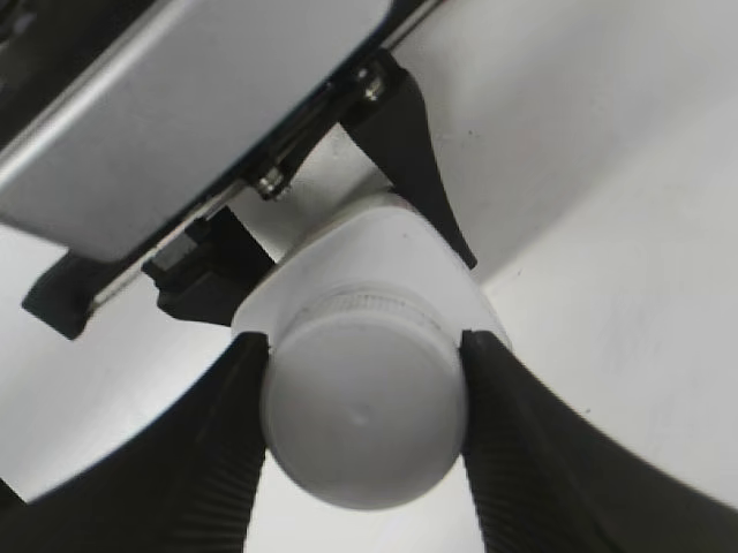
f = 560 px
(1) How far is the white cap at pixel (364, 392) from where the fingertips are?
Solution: 3 cm.
